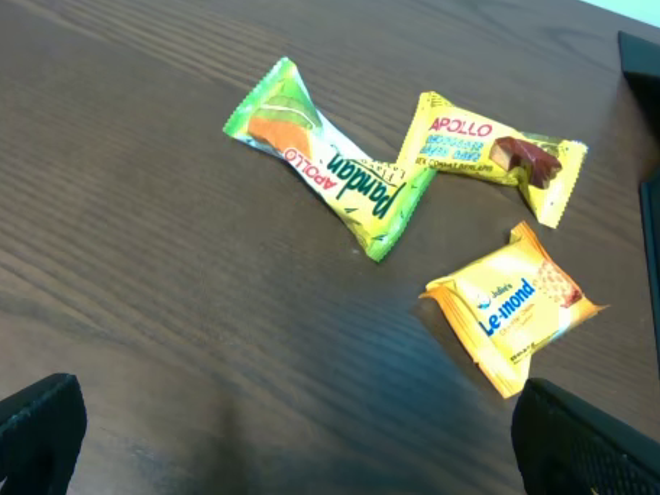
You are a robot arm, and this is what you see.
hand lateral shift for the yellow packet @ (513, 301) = 4.0 inches right
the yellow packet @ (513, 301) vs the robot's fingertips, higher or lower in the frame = higher
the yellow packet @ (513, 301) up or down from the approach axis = down
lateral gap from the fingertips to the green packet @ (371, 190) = 1.5 inches right
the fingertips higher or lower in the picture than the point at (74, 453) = higher
